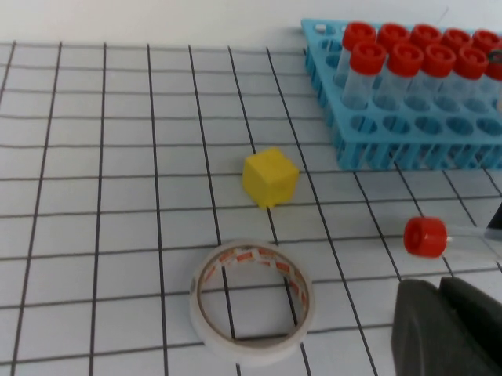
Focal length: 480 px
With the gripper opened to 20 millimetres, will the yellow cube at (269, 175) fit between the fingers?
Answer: no
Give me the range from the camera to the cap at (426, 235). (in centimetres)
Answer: about 38.5 centimetres
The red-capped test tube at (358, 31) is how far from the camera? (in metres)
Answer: about 0.445 metres
